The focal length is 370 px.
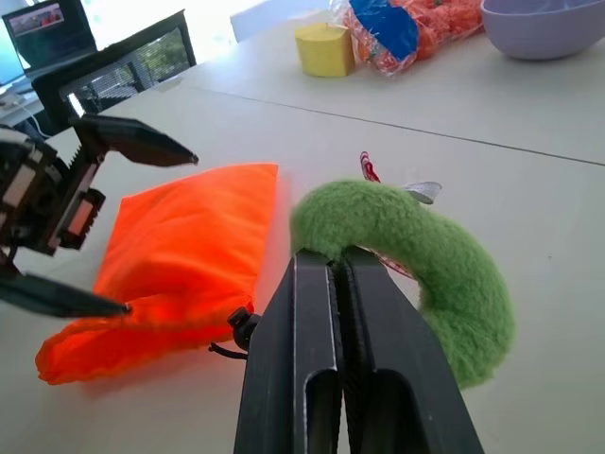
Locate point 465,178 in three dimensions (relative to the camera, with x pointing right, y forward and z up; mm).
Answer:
(123, 272, 35)

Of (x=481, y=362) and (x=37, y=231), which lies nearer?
(x=481, y=362)

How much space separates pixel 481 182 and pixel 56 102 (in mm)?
867

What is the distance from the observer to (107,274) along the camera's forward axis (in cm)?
26.7

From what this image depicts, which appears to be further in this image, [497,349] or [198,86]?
[198,86]

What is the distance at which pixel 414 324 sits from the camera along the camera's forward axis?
6.5 cm

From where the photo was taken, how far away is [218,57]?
0.816 metres

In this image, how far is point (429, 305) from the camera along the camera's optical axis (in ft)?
0.322

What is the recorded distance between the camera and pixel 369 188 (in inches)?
3.88

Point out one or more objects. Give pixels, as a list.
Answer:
- green ring (415, 256)

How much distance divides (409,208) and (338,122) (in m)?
0.315

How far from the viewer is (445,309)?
0.314ft

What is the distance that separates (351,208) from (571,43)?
1.304ft

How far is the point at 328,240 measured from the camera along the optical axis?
0.296 feet

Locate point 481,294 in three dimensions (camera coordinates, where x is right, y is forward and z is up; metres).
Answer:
(0.047, 0.094, -0.017)

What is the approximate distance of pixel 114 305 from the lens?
171 millimetres

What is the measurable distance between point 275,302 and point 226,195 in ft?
0.744

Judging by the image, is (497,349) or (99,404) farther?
(99,404)
